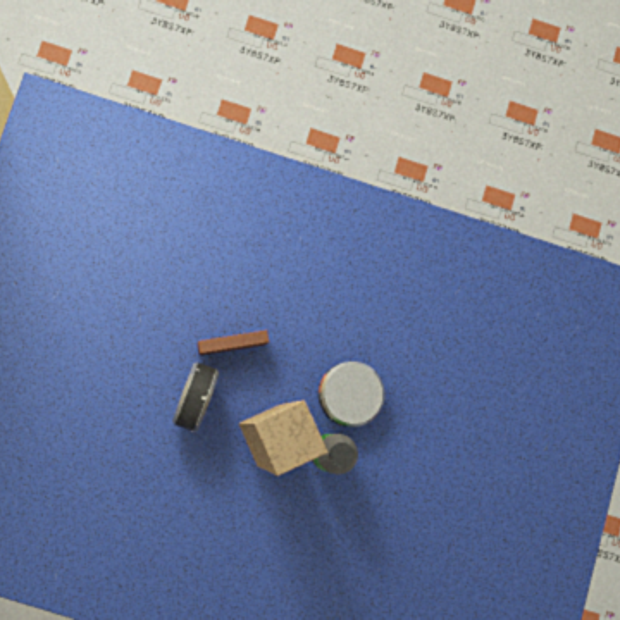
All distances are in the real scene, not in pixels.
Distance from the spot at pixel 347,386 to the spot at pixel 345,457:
11.4 centimetres
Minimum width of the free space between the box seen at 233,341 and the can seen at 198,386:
1.1 centimetres
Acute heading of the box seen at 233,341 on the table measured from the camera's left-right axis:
10°
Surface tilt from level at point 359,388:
0°
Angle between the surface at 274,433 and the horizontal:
0°
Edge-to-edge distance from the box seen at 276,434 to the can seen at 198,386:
4.9 centimetres
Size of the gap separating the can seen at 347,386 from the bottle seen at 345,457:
1.4 centimetres
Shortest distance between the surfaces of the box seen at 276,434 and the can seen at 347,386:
4.9 centimetres
